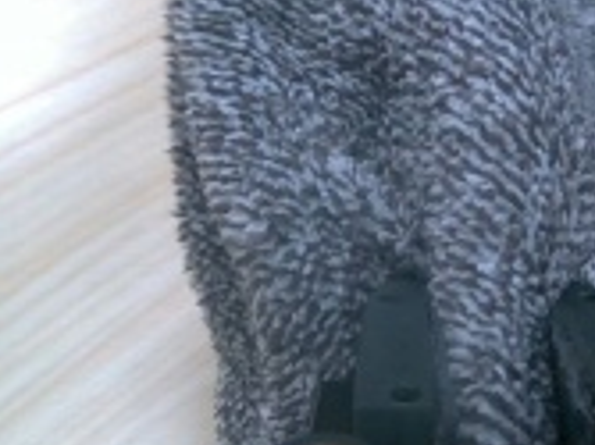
Query: distance camera the grey sock @ column 440, row 94
[mm]
Result: 105
Query: Please report the distance between the lens and the surface at column 229, row 258. [mm]
Result: 120
Query: I'm checking: the surface at column 521, row 283 further than 60 millimetres from the camera? Reply YES or NO.
Result: YES
Query: please estimate depth for the surface at column 397, row 190
[mm]
Result: 106
Query: Please compute the straight-line distance between the grey sock @ column 440, row 94 and the surface at column 279, row 147. [mm]
Result: 24
Query: Compute the depth of the surface at column 482, row 97 in camera coordinates. [mm]
Result: 103
Query: please estimate depth for the surface at column 33, row 436
[mm]
Result: 191
